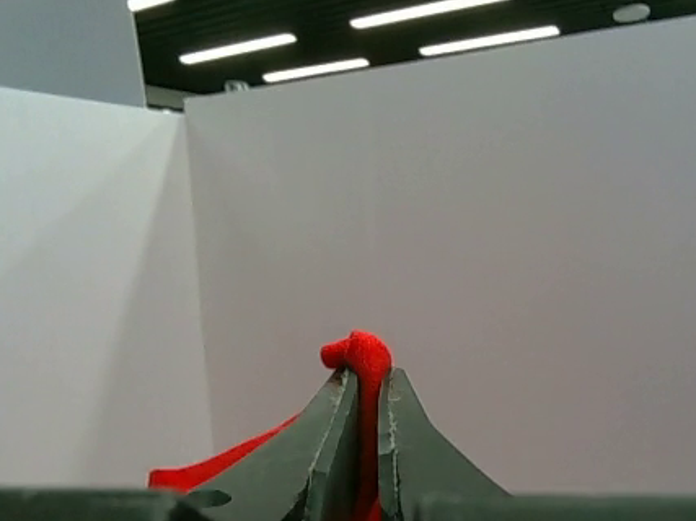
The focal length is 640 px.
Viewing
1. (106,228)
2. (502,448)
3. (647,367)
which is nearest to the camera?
(647,367)

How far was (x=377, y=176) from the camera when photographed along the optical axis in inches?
33.63

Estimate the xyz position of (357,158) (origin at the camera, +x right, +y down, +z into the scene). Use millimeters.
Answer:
(14, -134, 863)

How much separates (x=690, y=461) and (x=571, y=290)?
0.809 feet

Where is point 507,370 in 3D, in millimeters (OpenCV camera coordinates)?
(205, 141, 800)

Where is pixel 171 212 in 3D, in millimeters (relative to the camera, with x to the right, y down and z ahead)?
(-261, -70, 982)

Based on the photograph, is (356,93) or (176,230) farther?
(176,230)

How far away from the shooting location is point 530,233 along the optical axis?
0.77 m

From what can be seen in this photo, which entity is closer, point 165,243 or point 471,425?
point 471,425

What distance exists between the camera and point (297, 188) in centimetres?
90.8

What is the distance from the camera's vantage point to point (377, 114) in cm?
84.4

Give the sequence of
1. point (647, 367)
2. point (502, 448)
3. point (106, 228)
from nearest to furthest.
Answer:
point (647, 367), point (502, 448), point (106, 228)

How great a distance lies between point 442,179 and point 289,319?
0.30 meters

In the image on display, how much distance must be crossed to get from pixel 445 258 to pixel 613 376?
25.5 centimetres

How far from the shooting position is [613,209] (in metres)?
0.73

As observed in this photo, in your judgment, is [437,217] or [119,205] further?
[119,205]

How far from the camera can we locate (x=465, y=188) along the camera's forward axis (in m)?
0.80

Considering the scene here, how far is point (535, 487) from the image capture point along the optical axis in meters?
0.79

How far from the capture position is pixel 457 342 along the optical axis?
82.7 centimetres

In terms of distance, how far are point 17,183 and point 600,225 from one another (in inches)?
27.50

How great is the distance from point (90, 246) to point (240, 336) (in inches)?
9.58

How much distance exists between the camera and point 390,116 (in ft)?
2.74

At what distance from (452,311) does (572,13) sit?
113.27 inches
